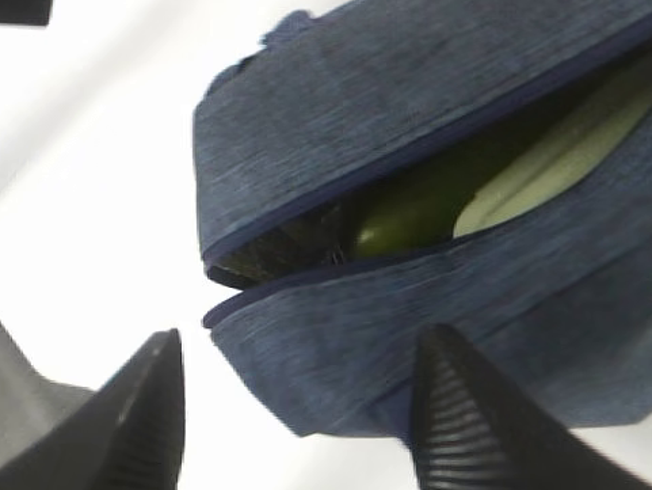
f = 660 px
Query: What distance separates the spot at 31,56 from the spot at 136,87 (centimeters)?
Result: That's roughly 12.2 centimeters.
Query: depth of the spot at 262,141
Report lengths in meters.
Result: Roughly 0.224 meters from the viewpoint.
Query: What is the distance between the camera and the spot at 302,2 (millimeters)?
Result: Roughly 465 millimeters.
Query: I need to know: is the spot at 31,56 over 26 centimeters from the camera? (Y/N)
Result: Y.
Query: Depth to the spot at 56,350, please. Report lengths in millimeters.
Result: Approximately 435 millimeters.
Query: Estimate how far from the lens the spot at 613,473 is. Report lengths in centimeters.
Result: Its depth is about 7.7 centimeters.
